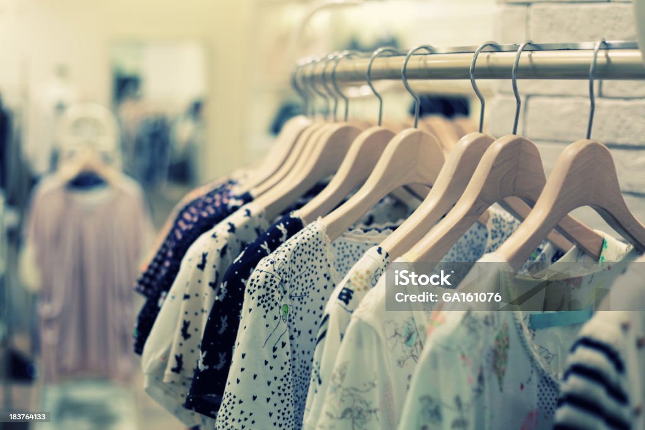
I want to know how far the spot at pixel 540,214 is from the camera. 105.6 cm
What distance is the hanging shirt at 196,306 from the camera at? 130.7 cm
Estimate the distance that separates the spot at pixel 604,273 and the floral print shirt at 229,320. 45.7 cm
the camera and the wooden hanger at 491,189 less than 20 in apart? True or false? false
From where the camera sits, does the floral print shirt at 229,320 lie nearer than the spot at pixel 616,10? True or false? true
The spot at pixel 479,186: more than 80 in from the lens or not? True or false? false
